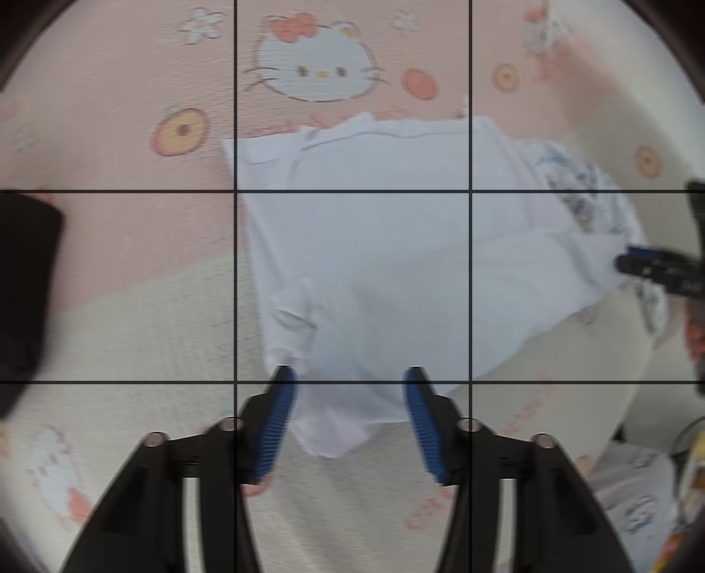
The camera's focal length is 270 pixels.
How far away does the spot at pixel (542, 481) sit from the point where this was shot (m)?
0.047

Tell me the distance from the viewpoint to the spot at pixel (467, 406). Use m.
0.234

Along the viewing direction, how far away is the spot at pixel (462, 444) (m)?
0.070

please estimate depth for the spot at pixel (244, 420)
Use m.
0.079

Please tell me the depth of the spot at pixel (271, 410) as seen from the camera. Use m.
0.087

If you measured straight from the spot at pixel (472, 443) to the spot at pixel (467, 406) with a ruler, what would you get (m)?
0.196

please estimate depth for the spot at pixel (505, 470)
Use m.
0.060

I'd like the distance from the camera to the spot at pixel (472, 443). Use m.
0.067

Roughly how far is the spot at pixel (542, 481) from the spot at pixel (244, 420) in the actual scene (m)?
0.094

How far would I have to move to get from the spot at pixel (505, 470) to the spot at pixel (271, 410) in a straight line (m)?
0.081

